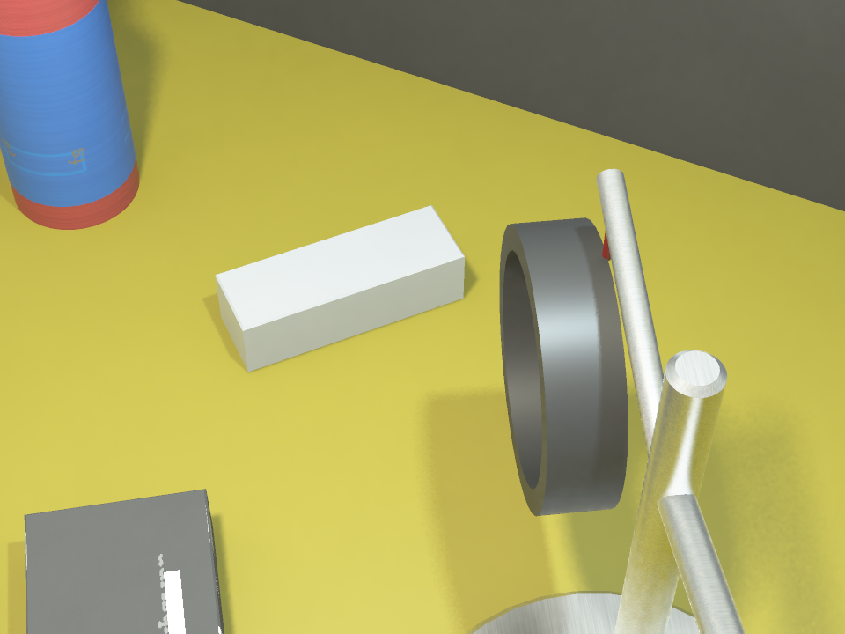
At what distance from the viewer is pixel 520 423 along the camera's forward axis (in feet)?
1.738

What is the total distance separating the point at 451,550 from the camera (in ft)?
1.977

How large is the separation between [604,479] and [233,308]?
0.227 metres

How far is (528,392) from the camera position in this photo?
0.534 meters

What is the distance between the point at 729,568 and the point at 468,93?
28.7cm

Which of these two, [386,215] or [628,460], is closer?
[628,460]

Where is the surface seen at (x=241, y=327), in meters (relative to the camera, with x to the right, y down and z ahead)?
(-0.074, 0.004, 0.639)

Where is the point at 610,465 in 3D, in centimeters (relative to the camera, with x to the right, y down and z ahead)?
(5.5, 4.4, 46.3)

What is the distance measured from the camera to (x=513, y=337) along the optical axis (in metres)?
0.534

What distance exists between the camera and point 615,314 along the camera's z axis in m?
0.455

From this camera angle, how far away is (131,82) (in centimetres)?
77.8

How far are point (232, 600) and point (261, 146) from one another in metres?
0.247

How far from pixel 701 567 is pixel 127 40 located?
522 millimetres

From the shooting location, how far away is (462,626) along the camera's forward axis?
58.1cm

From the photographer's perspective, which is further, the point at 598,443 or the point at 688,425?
the point at 598,443

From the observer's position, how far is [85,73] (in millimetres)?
653

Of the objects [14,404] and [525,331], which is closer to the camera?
[525,331]
